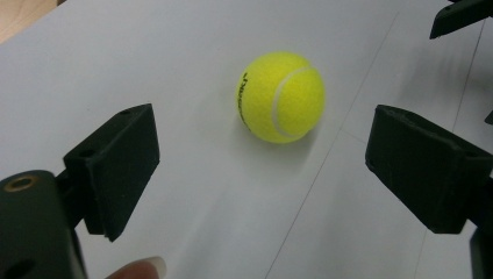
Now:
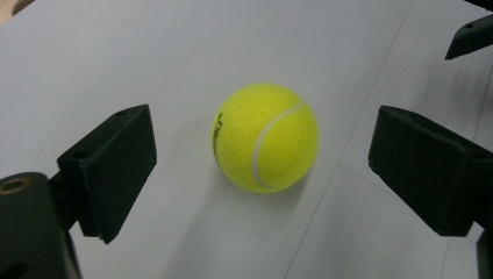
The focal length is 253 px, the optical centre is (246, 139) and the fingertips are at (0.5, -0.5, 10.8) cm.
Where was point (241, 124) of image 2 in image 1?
[264, 78]
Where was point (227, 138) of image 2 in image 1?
[252, 90]
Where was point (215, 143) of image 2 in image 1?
[241, 97]
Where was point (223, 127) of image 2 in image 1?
[248, 82]
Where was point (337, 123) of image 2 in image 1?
[340, 97]
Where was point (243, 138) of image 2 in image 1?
[266, 88]
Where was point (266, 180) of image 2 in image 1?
[283, 125]
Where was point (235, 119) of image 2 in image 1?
[259, 74]
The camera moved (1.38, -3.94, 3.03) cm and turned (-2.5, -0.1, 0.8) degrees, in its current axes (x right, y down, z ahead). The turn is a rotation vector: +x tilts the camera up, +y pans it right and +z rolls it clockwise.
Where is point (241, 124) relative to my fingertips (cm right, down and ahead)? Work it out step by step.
Same point in image 1: (264, 78)
Lens distortion: small
Corrected for the turn = (264, 78) rotated by (2.5, 0.1, -0.8) degrees = (264, 66)
Parallax in y = 66 - 124 = -58 px
Pixels from centre = 66 - 139 = -73 px
Depth = (focal length · move down - pixels from centre · move ahead) / parallax = (253 · (-3.94) - (-73) · 3.03) / (-58) = (-996.82 - (-221.19)) / (-58) = -775.63 / (-58) = 13.4 cm
Right of the camera = (x - centre x) · depth / focal length = (241 - 246) · 13.4 / 253 = -0.3 cm
Down from the camera = (y - centre y) · depth / focal length = (124 - 139) · 13.4 / 253 = -0.8 cm
From the fingertips = (right, down, depth) - fingertips = (-0.3, -0.8, 13.4) - (0.5, -0.5, 10.8) = (-0.8, -0.3, 2.6) cm
Between the fingers? no
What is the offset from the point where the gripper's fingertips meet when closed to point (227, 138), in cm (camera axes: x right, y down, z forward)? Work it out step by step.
Same point in image 1: (252, 90)
Lens distortion: small
Corrected for the turn = (252, 90) rotated by (2.5, 0.1, -0.8) degrees = (252, 78)
Parallax in y = 78 - 138 = -60 px
Pixels from centre = 78 - 139 = -61 px
Depth = (focal length · move down - pixels from centre · move ahead) / parallax = (253 · (-3.94) - (-61) · 3.03) / (-60) = (-996.82 - (-184.83)) / (-60) = -811.99 / (-60) = 13.5 cm
Right of the camera = (x - centre x) · depth / focal length = (227 - 246) · 13.5 / 253 = -1.0 cm
Down from the camera = (y - centre y) · depth / focal length = (138 - 139) · 13.5 / 253 = -0.1 cm
From the fingertips = (right, down, depth) - fingertips = (-1.0, -0.1, 13.5) - (0.5, -0.5, 10.8) = (-1.5, 0.4, 2.7) cm
Between the fingers? no
